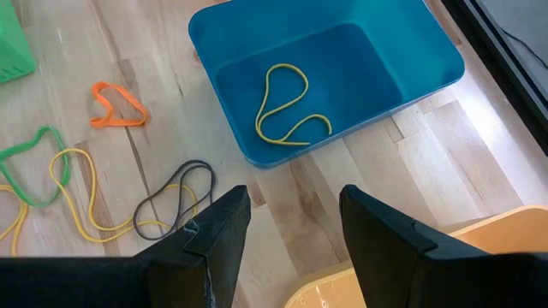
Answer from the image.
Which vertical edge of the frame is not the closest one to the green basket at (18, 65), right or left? Right
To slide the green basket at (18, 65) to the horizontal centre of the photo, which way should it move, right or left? Right
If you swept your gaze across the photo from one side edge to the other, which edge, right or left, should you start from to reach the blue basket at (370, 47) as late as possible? Left
